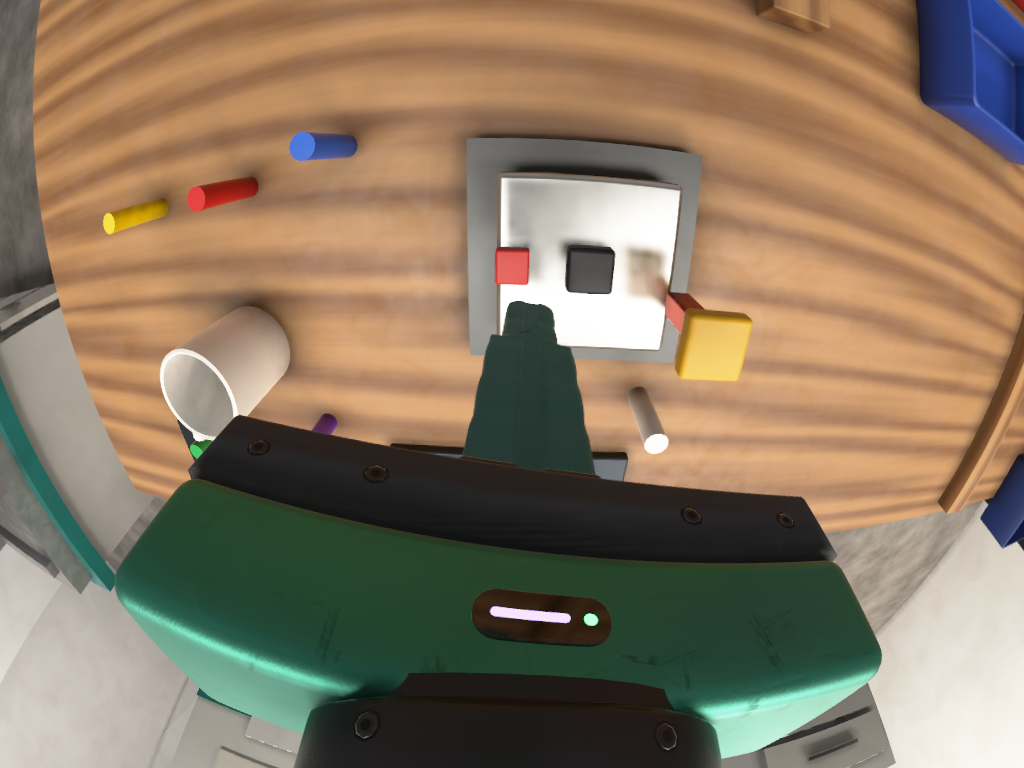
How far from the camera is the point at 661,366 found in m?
0.342

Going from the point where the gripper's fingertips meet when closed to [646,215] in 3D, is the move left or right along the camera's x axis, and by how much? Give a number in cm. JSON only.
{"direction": "right", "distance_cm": 7.3}

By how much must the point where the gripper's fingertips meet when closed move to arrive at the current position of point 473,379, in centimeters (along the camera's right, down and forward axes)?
(-3.9, 2.4, 15.0)

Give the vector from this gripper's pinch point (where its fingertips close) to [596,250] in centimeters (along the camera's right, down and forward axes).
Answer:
(4.1, -4.8, 3.0)

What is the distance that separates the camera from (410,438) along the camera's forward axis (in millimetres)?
389

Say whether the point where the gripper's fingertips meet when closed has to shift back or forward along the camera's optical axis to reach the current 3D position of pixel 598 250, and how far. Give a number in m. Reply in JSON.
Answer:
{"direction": "forward", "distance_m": 0.030}

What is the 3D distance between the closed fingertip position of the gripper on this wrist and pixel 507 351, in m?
0.061

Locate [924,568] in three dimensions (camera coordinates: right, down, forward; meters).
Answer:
(3.053, 1.365, 1.947)

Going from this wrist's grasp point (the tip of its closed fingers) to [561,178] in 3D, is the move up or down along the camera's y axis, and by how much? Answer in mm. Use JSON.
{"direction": "up", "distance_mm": 90}

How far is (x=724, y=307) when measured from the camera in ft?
1.029

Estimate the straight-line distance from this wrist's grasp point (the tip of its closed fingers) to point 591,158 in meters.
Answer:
0.132

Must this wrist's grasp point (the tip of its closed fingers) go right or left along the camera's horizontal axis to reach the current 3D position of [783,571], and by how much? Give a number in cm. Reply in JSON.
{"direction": "right", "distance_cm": 4.2}

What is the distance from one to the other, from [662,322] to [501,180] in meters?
0.135

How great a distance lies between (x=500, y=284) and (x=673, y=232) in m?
0.111

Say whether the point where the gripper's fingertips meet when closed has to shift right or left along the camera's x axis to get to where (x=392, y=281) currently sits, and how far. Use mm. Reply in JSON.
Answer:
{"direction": "left", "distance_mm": 99}

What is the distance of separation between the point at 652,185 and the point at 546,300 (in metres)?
0.097

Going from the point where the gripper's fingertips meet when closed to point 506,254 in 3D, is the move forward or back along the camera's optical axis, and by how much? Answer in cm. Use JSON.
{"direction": "forward", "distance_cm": 3.6}

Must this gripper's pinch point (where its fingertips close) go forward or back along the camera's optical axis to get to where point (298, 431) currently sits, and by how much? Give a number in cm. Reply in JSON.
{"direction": "back", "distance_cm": 12.9}

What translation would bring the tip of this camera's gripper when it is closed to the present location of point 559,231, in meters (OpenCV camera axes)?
(0.021, -0.062, 0.038)

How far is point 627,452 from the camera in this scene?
1.268ft
